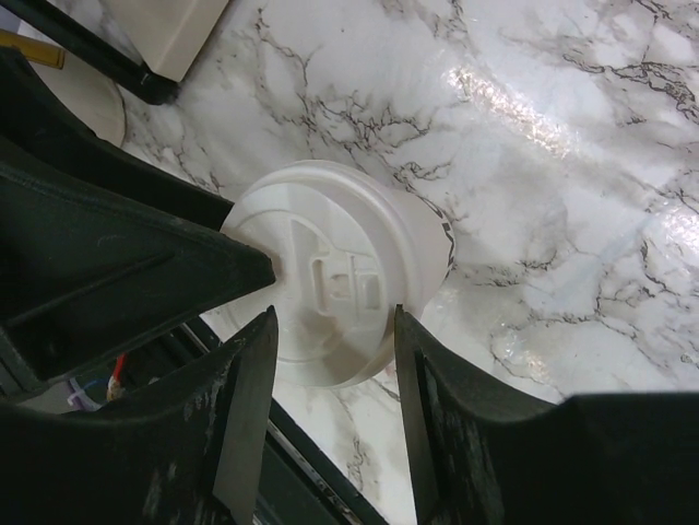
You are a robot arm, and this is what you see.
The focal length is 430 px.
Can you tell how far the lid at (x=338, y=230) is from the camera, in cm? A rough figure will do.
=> approx. 14 centimetres
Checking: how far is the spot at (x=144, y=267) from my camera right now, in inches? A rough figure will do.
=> approx. 5 inches
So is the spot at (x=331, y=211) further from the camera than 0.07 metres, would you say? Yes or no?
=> yes
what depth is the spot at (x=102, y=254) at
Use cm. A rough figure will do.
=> approx. 13 centimetres
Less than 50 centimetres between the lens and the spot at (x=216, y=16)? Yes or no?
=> yes
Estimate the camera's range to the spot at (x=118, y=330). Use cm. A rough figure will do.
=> approx. 14 centimetres
